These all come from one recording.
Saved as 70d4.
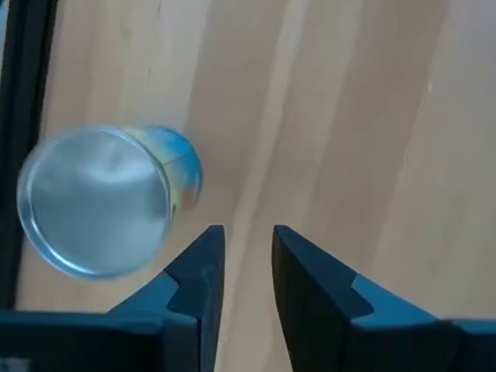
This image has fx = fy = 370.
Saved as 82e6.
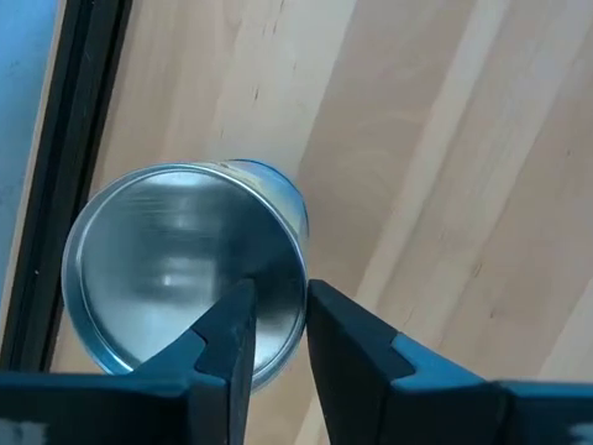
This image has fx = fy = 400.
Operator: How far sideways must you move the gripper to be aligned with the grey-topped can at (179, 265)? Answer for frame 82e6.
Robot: left: 0.026 meters
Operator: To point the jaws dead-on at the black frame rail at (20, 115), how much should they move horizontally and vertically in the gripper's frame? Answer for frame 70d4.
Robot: left: 0.138 meters, up: 0.010 meters
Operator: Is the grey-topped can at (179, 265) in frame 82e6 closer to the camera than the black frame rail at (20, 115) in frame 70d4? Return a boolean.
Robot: true
